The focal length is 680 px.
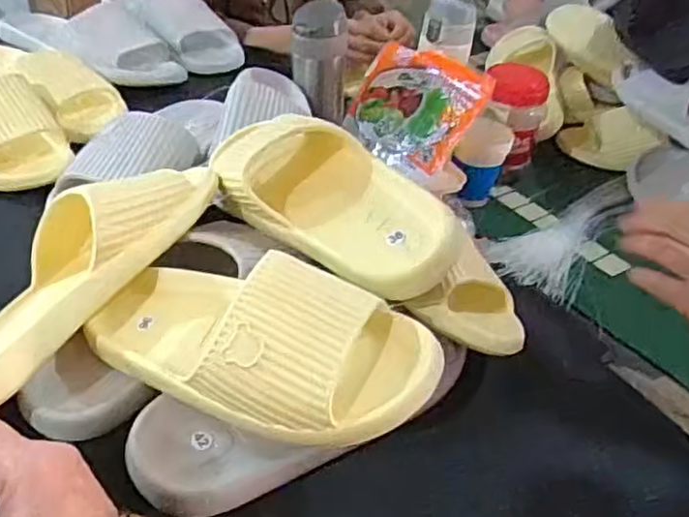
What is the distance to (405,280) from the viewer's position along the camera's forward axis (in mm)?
456

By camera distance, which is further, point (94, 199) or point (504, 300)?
point (504, 300)

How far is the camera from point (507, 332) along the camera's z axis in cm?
48.6

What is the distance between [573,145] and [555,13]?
9.34 inches

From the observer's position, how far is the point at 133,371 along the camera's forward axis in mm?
424

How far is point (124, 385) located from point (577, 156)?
0.813 m

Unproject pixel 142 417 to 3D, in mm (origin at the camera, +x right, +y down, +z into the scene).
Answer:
(-125, 99, 413)

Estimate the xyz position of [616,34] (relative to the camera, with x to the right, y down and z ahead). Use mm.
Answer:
(408, -337, 1050)

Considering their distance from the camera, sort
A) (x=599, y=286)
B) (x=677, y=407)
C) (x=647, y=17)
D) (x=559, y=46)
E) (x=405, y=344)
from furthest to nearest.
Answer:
1. (x=559, y=46)
2. (x=647, y=17)
3. (x=599, y=286)
4. (x=677, y=407)
5. (x=405, y=344)

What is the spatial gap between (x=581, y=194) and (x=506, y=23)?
0.589 m

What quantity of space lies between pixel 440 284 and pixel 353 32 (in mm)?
791

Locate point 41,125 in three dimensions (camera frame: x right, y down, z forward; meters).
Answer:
(-0.309, -0.136, 0.673)

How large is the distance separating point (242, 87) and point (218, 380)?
1.193 ft

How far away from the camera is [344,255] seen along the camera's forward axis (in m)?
0.484

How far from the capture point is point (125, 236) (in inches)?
17.89

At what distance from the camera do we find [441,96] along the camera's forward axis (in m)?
0.790

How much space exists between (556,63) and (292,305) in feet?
2.804

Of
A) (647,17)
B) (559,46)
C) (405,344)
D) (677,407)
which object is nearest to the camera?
(405,344)

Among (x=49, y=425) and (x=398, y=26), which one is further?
(x=398, y=26)

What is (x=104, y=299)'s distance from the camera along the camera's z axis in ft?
1.463

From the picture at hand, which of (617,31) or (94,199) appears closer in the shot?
(94,199)

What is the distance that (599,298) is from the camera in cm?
80.1

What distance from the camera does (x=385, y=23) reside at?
44.90 inches
